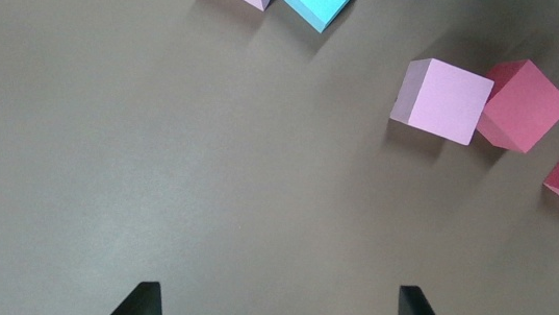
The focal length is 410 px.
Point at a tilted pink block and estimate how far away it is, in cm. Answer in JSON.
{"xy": [443, 100], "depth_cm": 34.6}
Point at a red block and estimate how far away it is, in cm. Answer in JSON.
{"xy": [527, 103], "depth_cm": 35.2}
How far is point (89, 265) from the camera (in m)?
0.426
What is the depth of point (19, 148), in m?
0.405
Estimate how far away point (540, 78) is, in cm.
34.9
